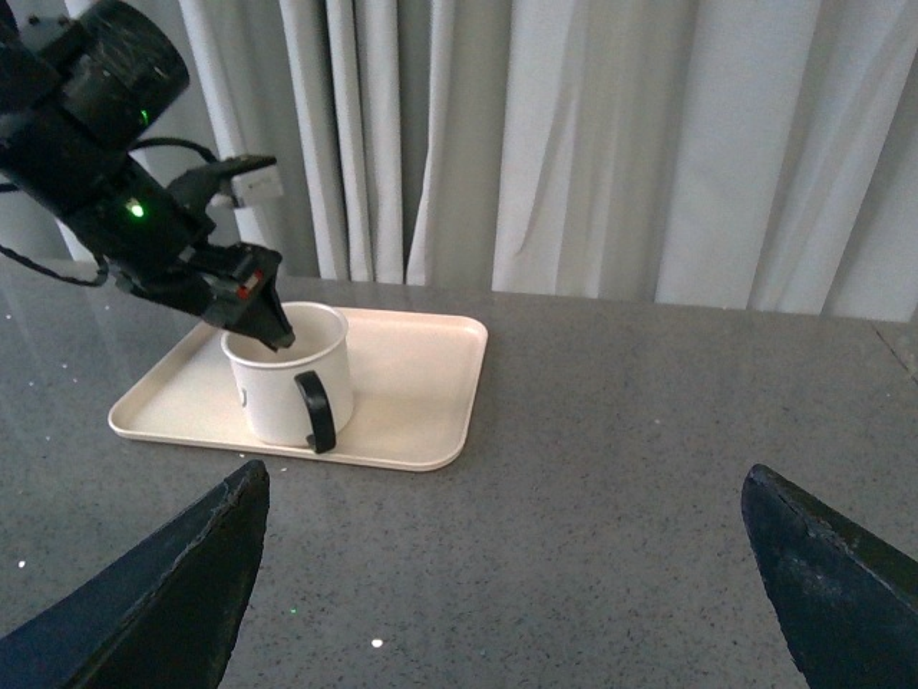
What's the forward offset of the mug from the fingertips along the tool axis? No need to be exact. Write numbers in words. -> twenty-seven centimetres
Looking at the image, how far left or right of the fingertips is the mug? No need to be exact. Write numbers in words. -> left: thirteen centimetres
